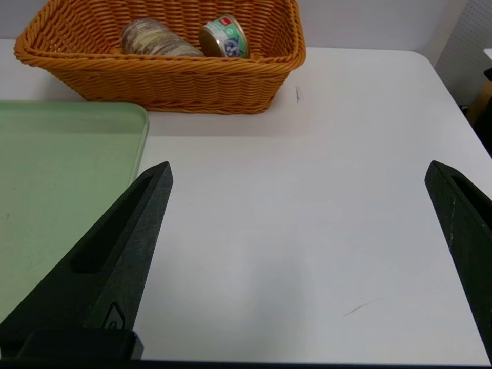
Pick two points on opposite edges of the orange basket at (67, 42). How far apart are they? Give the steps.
Physical size ≈ 28.3 cm
Opposite edges: (16, 56), (305, 56)
Size in the image = 305 - 16 = 289 px
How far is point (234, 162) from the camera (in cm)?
36.4
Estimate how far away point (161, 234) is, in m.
0.301
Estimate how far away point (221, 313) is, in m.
0.260
